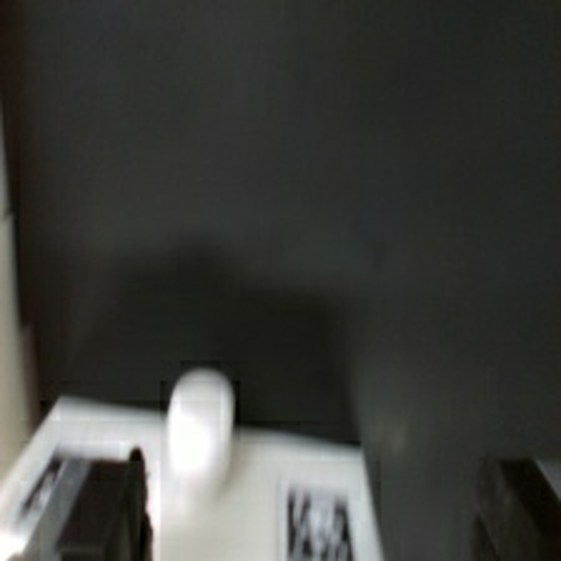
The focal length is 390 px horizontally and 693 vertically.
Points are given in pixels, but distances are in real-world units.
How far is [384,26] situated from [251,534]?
9.7 cm

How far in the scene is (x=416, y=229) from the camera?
0.13 meters

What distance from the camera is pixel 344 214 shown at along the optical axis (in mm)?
133

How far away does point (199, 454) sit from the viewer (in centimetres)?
11.6

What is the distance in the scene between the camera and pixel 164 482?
125 millimetres

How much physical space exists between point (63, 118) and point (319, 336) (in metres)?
0.09

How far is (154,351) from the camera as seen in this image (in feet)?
0.47

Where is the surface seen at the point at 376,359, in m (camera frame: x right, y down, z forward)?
(0.033, 0.017, 0.142)

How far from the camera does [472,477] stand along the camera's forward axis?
15.1 centimetres

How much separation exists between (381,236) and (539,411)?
72mm

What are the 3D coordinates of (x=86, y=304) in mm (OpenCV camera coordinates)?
(-69, 6, 138)

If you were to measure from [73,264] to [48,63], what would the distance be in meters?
0.04

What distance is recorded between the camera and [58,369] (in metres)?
0.14

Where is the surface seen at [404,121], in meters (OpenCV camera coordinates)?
(0.039, -0.028, 0.129)

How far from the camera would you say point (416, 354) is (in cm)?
14.2

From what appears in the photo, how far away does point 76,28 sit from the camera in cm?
12.3

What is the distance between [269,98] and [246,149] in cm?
1.2

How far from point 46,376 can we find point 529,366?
0.572 feet
